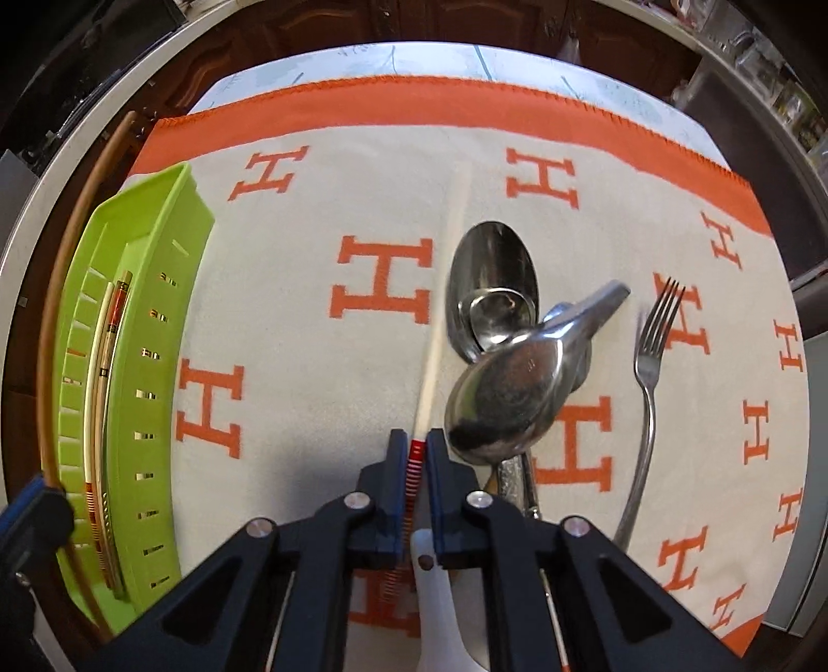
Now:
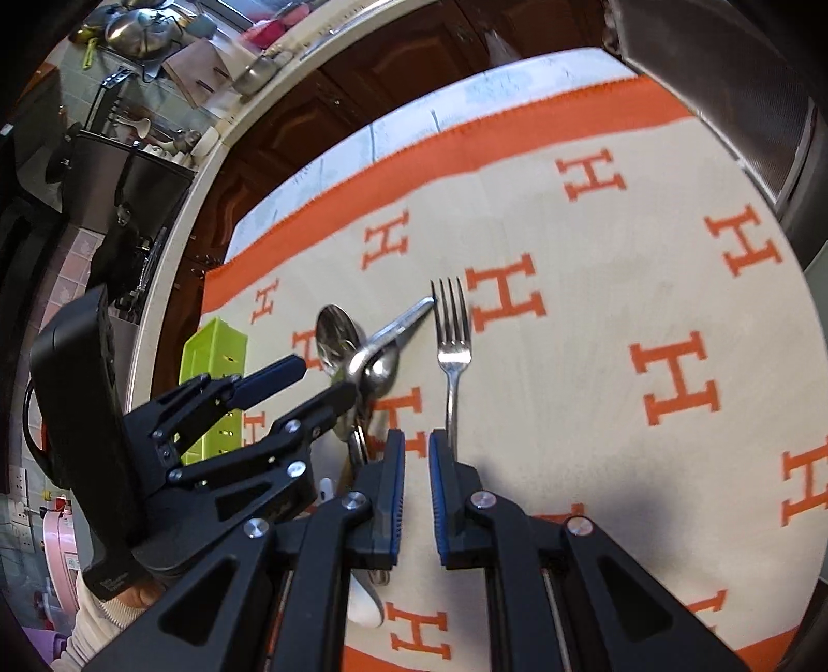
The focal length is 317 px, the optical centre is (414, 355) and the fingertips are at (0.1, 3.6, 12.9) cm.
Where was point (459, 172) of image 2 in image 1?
[624, 160]
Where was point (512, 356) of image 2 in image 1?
[687, 383]
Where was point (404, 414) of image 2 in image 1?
[587, 430]
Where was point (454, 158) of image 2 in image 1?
[615, 141]
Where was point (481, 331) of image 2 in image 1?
[668, 348]
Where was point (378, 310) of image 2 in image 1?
[548, 263]
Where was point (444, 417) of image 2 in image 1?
[638, 440]
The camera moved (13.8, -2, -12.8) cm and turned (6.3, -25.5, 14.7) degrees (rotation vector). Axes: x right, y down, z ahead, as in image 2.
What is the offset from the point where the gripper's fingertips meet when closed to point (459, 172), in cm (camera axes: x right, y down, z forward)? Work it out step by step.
In image 1: (624, 160)
Lens distortion: too large to triangulate
Depth ≈ 23.4 cm
Right of the camera ≈ 3.8 cm
Down from the camera ≈ -15.5 cm
From the fingertips = (right, down, depth) - fingertips = (3.8, -15.5, 23.4) - (0.1, 3.6, 12.9) = (3.7, -19.1, 10.5) cm
If I closed now, would that point be between the fingertips? no
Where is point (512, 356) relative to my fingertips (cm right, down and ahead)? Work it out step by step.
In image 1: (687, 383)
Lens distortion: too large to triangulate
Depth ≈ 17.6 cm
Right of the camera ≈ 5.6 cm
Down from the camera ≈ 0.0 cm
From the fingertips = (right, down, depth) - fingertips = (5.6, 0.0, 17.6) - (0.1, 3.6, 12.9) = (5.5, -3.6, 4.7) cm
If I closed now, would that point be between the fingertips? no
